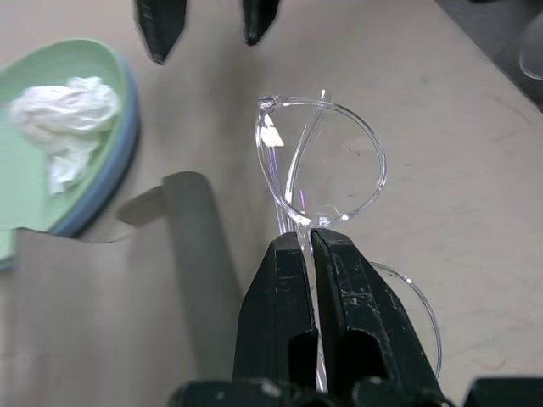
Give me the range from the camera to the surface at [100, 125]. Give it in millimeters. 224 mm.
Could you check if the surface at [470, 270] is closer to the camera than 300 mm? Yes.
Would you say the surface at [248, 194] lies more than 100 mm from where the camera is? Yes.
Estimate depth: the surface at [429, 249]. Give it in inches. 5.8 in.
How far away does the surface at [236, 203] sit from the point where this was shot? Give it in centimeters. 18.6 cm.
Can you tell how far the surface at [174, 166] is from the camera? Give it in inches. 8.2 in.
